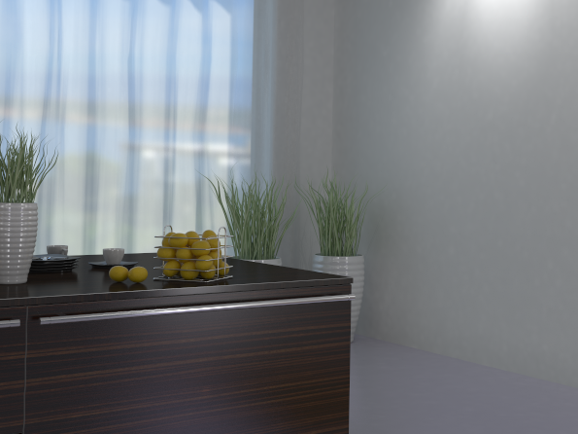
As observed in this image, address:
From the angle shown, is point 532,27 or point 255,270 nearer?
point 255,270

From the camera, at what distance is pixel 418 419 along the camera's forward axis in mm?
4370

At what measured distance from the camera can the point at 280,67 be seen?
22.4ft

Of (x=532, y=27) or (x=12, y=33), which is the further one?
(x=12, y=33)

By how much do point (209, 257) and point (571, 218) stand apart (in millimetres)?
2970

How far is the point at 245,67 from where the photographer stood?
665 cm

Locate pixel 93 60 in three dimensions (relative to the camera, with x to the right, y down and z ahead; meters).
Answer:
(-1.34, -1.07, 6.00)

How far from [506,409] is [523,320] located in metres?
0.96

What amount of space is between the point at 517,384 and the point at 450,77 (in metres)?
2.15

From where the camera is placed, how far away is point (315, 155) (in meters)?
7.08

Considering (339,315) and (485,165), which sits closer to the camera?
(339,315)

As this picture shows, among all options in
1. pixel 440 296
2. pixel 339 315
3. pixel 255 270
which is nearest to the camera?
pixel 339 315

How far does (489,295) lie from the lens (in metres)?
5.65

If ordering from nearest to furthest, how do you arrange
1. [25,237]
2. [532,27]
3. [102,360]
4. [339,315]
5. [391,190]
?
[102,360], [25,237], [339,315], [532,27], [391,190]

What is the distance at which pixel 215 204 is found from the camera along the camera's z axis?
6.55m

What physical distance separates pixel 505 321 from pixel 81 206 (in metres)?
2.93

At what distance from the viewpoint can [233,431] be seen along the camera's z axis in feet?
9.07

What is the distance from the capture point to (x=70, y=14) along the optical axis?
5900 millimetres

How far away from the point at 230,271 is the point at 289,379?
479 millimetres

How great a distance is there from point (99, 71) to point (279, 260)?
71.0 inches

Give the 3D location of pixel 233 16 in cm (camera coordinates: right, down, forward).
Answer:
(-42, -152, 650)

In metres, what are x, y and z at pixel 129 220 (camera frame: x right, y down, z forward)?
(-1.11, 0.02, 6.19)

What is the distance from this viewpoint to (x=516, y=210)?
5433mm
